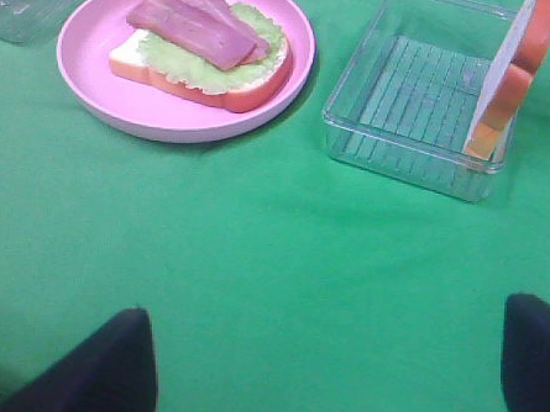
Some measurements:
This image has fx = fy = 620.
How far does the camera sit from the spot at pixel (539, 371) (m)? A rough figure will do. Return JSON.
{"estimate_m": 0.10}
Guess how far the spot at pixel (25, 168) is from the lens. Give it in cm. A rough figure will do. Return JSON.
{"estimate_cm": 46}
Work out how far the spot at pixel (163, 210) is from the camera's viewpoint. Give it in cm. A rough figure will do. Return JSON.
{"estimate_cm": 44}
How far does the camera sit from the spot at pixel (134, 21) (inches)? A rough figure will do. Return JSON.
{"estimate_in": 21}
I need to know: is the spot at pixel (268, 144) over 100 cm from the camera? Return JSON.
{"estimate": false}
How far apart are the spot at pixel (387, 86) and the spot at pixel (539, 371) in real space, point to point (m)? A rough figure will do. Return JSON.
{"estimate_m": 0.44}
